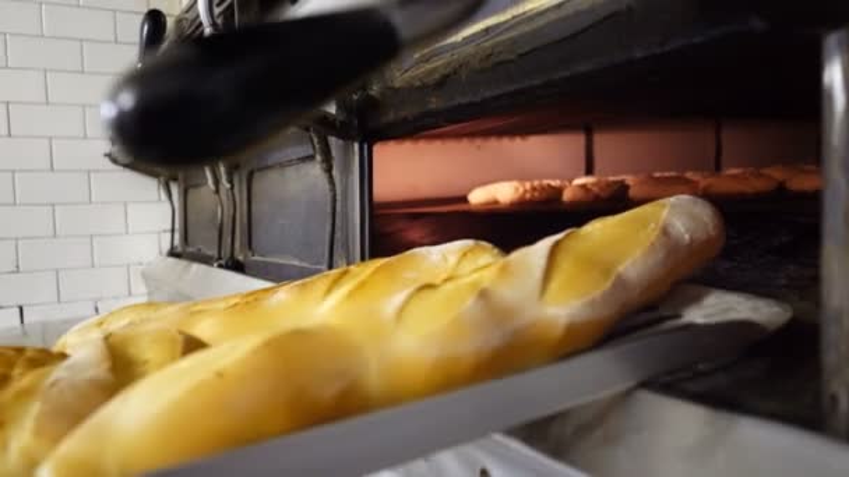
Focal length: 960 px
What distance is the white subway tile at (46, 120) from the camera at, in centimeters?
196 cm
length the white subway tile at (46, 120) please
[centimeters]
15 cm
